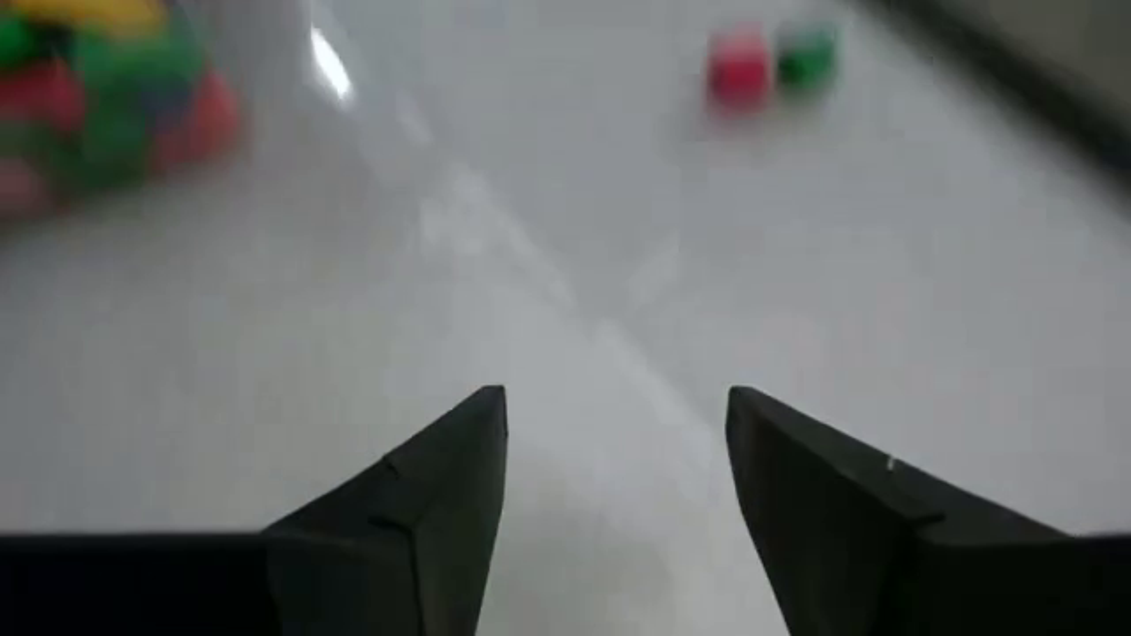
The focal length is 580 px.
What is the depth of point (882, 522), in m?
0.064
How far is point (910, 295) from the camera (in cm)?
33.2
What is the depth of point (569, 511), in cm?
29.7
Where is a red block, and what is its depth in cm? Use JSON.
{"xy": [41, 89], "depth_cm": 30.4}
